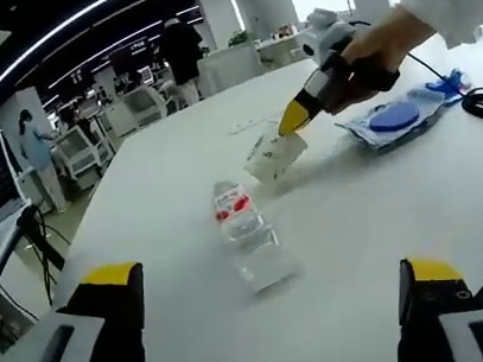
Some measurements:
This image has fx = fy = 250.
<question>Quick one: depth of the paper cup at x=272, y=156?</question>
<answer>35 cm.</answer>
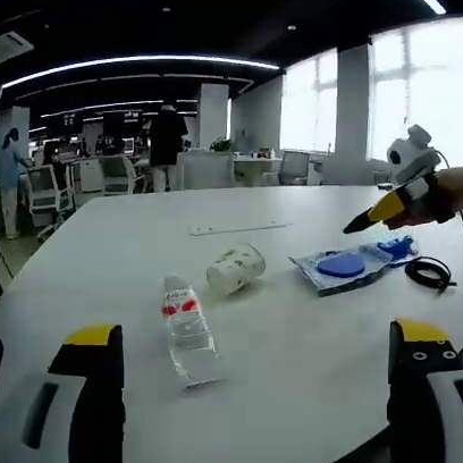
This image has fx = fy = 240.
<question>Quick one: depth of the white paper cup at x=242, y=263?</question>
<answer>37 cm.</answer>
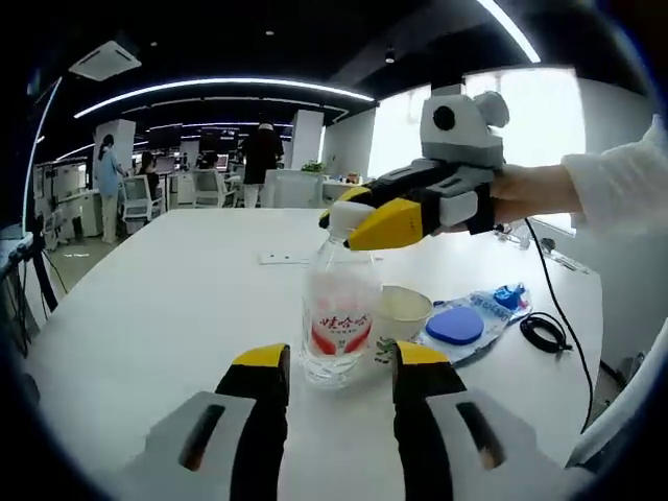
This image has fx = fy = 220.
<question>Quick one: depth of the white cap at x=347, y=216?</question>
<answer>13 cm.</answer>
